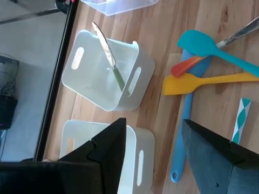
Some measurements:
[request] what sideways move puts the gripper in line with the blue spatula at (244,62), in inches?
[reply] Right 6.0 inches.
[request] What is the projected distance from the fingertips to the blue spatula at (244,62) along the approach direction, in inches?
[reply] 6.8 inches.
